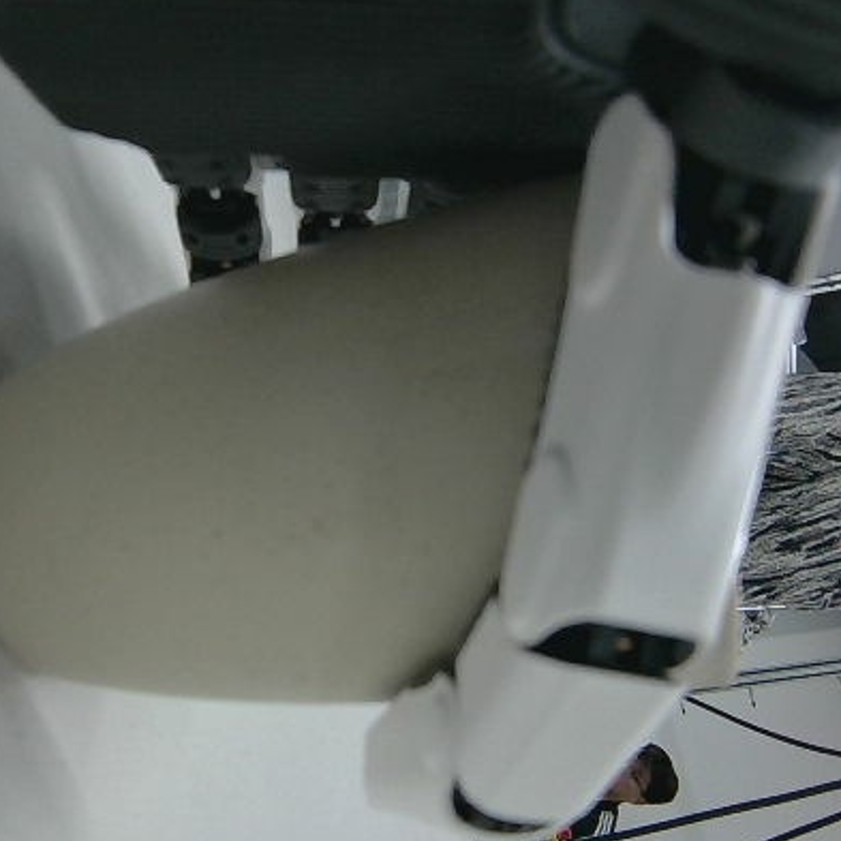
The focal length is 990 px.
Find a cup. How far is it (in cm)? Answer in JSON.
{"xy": [289, 503], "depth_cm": 11.3}
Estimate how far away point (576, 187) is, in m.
0.11
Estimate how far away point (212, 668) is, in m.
0.12
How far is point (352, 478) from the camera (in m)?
0.11
